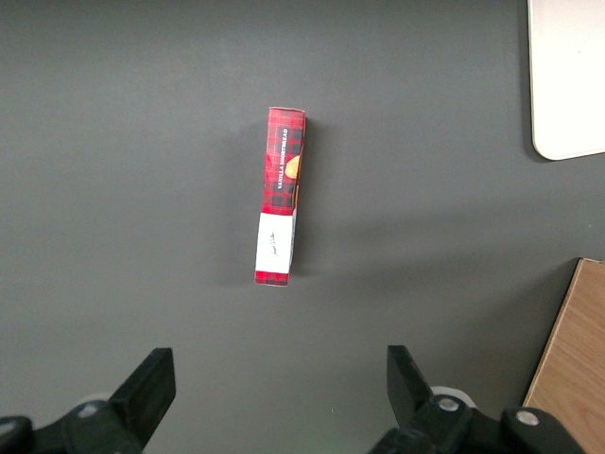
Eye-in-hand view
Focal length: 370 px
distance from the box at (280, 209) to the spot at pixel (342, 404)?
I get 365 mm.

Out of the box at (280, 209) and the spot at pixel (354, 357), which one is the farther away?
The spot at pixel (354, 357), by depth.

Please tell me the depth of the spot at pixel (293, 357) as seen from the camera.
It's roughly 586 mm from the lens.

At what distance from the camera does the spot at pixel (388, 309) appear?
Maybe 565 mm.

